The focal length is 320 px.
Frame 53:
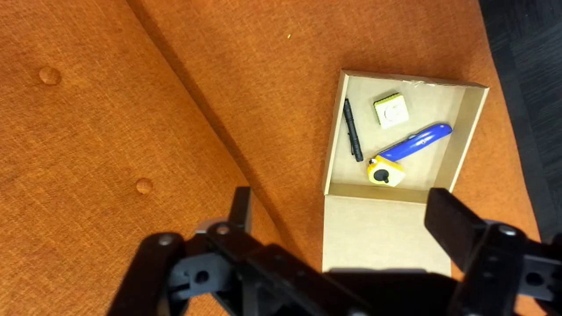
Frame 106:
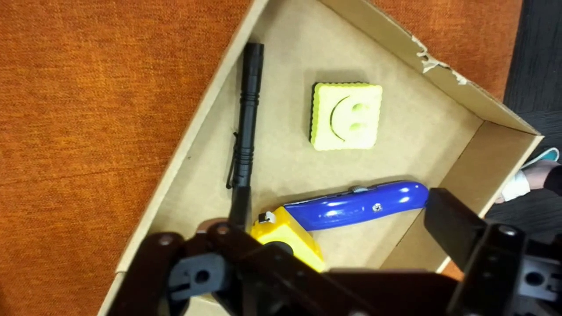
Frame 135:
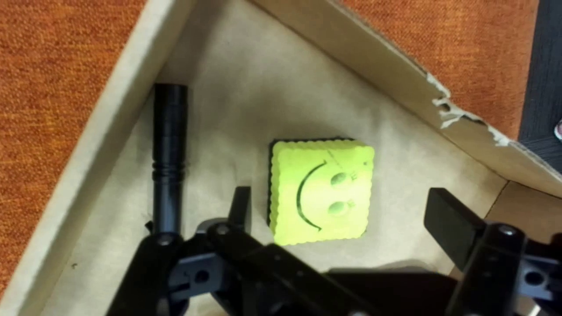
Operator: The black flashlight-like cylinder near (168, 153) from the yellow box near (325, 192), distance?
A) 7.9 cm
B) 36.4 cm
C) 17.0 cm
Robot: A) 7.9 cm
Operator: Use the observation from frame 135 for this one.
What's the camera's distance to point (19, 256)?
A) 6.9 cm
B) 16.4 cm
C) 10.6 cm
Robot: B) 16.4 cm
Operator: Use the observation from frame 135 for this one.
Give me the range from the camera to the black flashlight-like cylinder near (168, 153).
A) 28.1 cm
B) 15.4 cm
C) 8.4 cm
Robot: B) 15.4 cm
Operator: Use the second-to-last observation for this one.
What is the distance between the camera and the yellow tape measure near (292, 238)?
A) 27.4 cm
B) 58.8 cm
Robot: A) 27.4 cm
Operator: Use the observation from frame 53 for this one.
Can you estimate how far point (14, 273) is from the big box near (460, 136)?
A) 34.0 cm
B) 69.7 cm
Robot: B) 69.7 cm
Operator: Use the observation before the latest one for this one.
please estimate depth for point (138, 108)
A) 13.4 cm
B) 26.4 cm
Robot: B) 26.4 cm
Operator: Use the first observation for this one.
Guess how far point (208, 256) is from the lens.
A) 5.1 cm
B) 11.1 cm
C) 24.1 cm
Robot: B) 11.1 cm
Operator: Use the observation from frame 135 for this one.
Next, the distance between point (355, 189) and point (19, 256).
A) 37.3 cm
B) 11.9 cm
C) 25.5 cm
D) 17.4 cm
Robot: D) 17.4 cm
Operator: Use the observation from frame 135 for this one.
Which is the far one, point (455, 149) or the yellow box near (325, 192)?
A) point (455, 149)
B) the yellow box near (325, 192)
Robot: A) point (455, 149)
